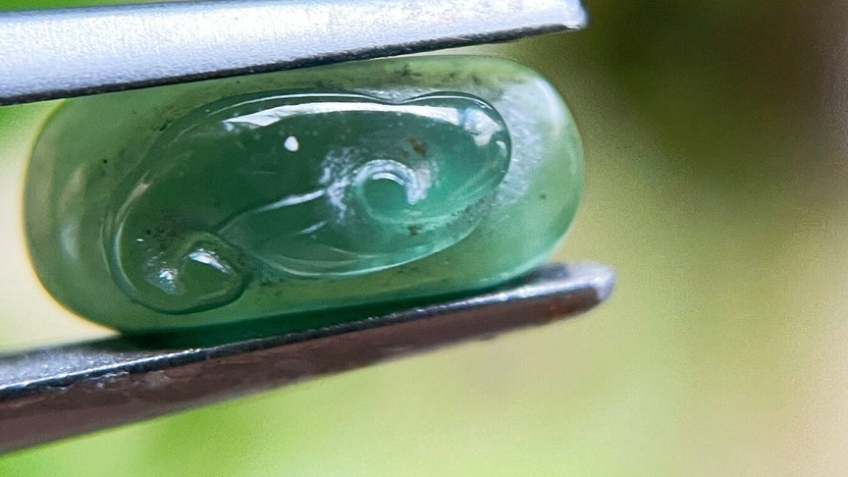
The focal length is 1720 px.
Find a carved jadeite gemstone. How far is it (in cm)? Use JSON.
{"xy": [298, 193], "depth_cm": 3.6}
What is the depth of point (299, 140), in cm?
3.7
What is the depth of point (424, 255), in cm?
3.8
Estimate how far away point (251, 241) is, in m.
0.037
